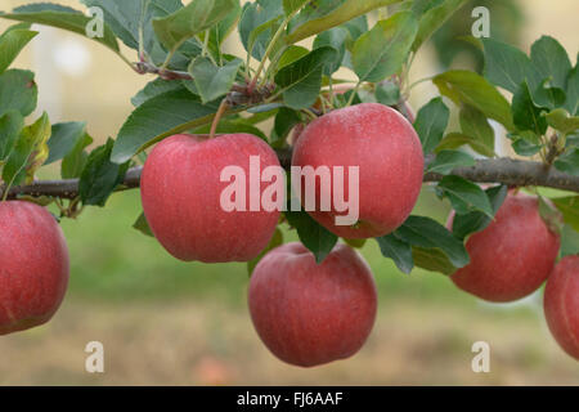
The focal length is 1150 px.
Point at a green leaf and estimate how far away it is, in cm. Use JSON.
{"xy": [160, 121], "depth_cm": 62.9}
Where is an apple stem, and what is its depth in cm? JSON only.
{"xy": [218, 117], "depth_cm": 62.5}
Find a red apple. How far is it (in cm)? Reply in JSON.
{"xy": [200, 197], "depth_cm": 61.4}
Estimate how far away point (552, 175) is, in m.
0.764
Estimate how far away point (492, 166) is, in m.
0.757
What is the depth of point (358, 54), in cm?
66.0
